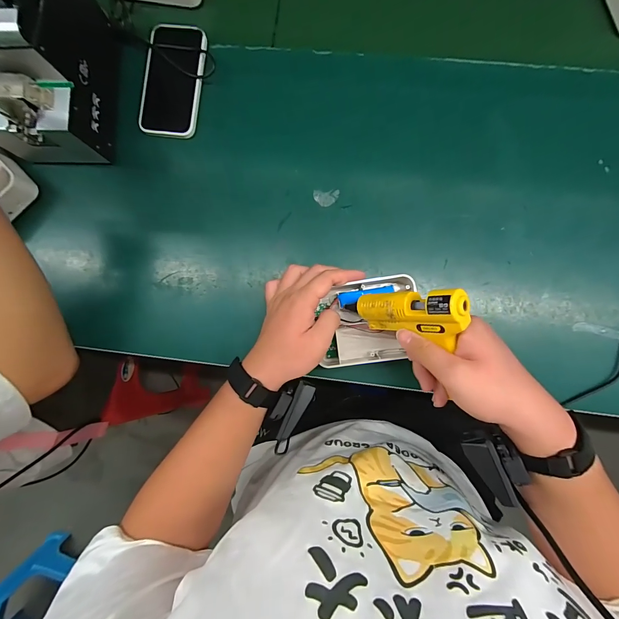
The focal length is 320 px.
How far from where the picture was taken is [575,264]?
1.349ft

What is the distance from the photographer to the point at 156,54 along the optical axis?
17.06 inches

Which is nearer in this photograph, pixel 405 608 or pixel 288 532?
pixel 405 608

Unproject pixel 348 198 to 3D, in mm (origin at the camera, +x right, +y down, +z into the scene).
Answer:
(56, -159, 458)

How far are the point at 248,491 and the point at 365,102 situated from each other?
602 mm

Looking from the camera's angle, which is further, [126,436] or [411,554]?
[126,436]

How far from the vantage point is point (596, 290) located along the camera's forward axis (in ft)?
1.340

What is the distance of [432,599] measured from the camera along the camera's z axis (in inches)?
8.57

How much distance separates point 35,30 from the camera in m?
0.316

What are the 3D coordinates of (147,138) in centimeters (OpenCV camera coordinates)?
(-22.7, -24.0, 44.8)

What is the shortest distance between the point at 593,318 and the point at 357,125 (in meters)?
0.404

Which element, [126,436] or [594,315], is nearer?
[594,315]

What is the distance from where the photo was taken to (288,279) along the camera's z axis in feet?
1.305

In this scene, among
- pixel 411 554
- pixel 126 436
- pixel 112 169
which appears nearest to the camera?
pixel 411 554

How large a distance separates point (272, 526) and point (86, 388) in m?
0.493

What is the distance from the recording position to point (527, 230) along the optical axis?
0.412m

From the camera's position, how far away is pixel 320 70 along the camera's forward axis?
44.4cm

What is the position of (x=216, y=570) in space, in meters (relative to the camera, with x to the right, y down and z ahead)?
(-0.069, 0.192, 0.235)

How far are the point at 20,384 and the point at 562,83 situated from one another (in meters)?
0.739

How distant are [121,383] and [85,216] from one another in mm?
423

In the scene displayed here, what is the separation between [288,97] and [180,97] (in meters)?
0.146

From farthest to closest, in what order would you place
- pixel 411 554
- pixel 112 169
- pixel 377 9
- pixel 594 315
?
1. pixel 377 9
2. pixel 112 169
3. pixel 594 315
4. pixel 411 554

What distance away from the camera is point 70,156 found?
0.423 m
